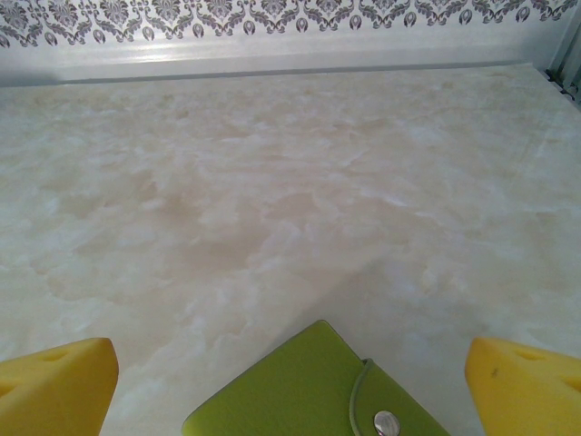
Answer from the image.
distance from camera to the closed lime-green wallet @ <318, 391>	5.7in
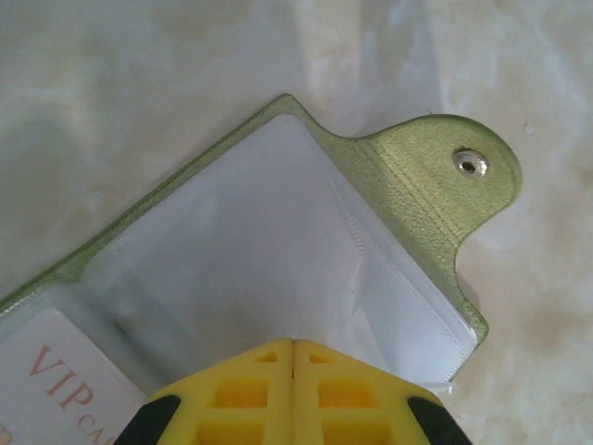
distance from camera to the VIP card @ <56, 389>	3.3in
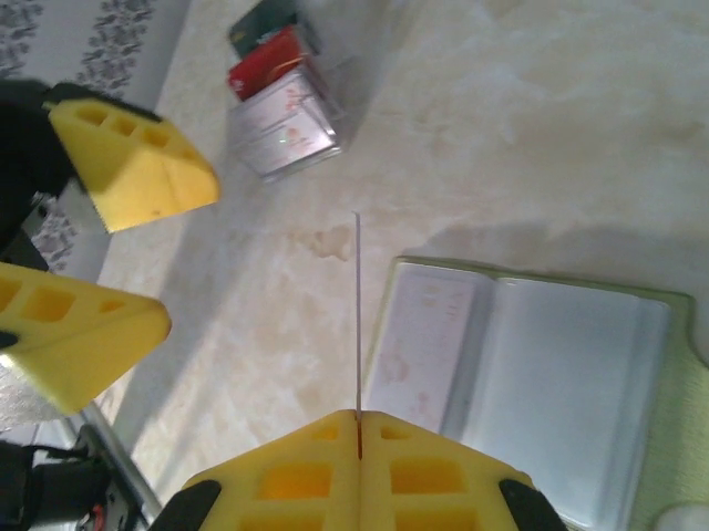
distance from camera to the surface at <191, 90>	24.1in
